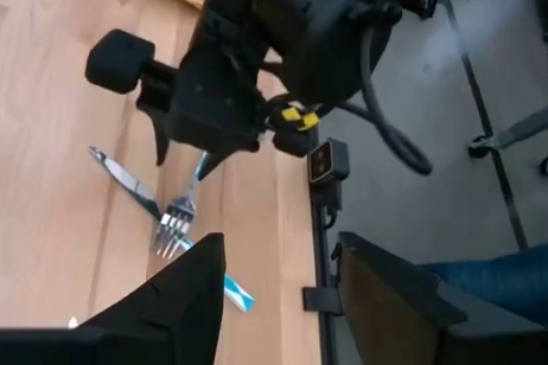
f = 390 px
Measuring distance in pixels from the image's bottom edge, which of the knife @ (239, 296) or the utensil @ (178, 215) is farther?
the utensil
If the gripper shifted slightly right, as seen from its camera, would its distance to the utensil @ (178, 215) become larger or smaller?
larger
